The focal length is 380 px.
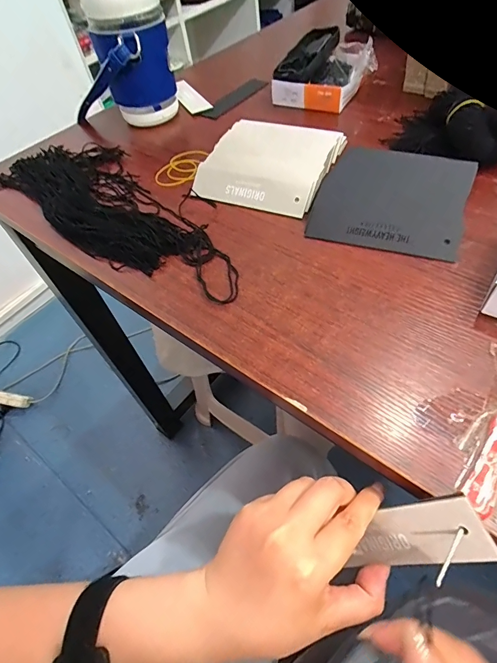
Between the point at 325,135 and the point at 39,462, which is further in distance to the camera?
the point at 39,462

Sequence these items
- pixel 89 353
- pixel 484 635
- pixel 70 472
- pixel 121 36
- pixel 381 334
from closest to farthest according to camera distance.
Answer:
1. pixel 381 334
2. pixel 484 635
3. pixel 121 36
4. pixel 70 472
5. pixel 89 353

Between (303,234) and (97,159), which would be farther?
(97,159)

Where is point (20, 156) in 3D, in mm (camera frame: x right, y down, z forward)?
(-297, -227, 498)

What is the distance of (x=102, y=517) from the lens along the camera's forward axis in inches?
36.52

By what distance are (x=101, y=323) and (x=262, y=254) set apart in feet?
1.737

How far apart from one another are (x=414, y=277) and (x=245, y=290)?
135 mm

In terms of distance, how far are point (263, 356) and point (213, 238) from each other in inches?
5.63

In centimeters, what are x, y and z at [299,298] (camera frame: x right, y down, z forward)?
(4.0, -2.6, 30.5)

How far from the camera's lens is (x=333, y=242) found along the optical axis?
0.341 metres

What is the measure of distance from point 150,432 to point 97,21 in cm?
87.0

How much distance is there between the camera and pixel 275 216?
14.73 inches

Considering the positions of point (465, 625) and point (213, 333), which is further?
point (465, 625)

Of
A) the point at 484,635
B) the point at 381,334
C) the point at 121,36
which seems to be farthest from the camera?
the point at 121,36

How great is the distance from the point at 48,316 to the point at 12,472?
1.800ft

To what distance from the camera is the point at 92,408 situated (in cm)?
114.0

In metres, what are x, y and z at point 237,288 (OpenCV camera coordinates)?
(-0.009, -0.036, 0.317)

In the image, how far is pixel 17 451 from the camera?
1.045m

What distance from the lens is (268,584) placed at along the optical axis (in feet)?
0.632

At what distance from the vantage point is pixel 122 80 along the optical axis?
1.546 feet

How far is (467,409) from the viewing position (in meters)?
0.233

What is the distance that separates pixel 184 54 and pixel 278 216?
1.587m

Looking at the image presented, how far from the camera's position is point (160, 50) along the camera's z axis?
47.5cm
